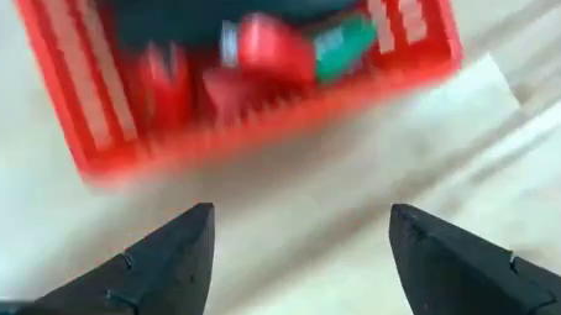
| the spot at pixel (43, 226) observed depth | 21.1cm |
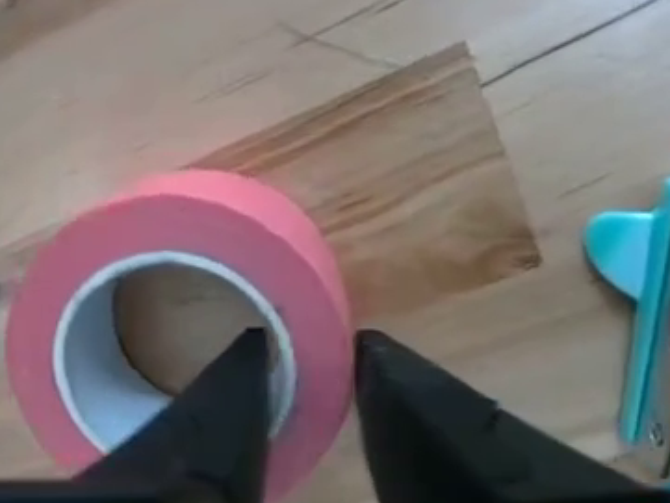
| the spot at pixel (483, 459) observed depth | 6.3cm |
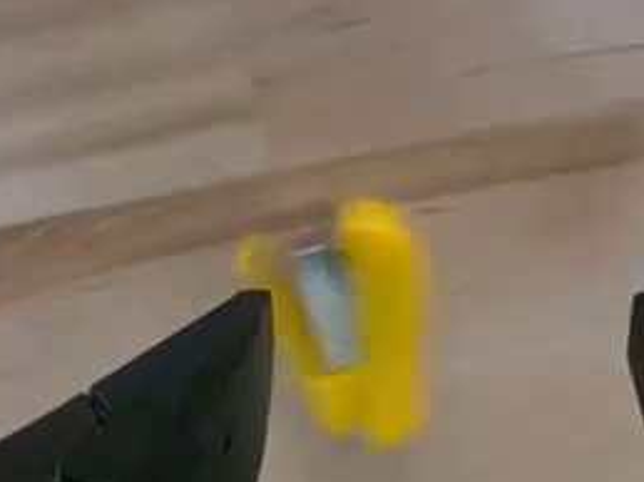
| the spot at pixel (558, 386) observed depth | 17.7cm |
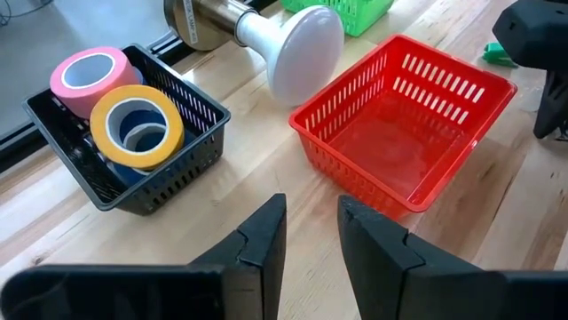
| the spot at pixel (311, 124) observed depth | 24.1cm |
